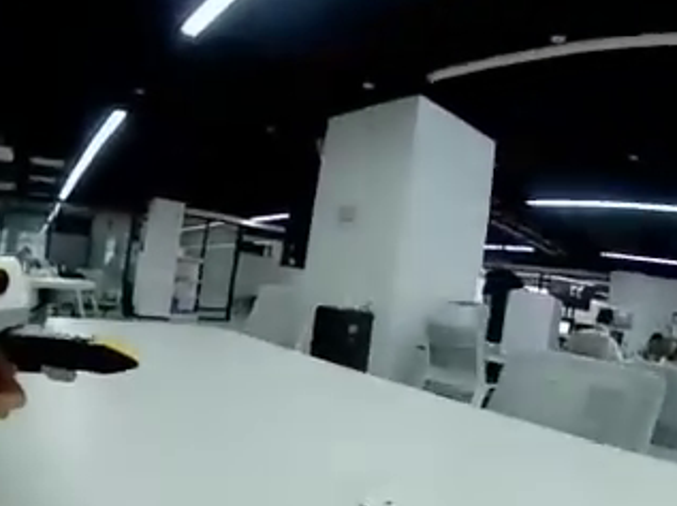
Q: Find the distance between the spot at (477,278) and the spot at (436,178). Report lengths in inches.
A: Approximately 35.8 inches
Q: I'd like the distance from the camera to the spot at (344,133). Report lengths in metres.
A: Approximately 3.712 metres
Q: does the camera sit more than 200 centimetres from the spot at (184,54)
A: Yes
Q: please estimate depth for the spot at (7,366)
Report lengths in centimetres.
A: Approximately 31.4 centimetres
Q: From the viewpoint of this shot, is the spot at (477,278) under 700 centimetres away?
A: Yes
